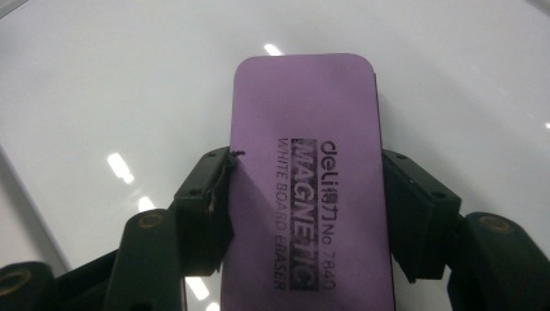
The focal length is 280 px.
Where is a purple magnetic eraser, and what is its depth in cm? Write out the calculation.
Position in the image: (306, 262)
Endpoints: (231, 182), (382, 182)
Size in pixels = 382 − 231 = 151 px
Actual size ≈ 4.4 cm
Depth = focal length × actual size ÷ size in pixels = 280 × 4.4 ÷ 151 = 8.2 cm
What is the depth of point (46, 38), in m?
0.15
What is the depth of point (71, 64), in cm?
14.6
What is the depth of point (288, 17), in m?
0.14
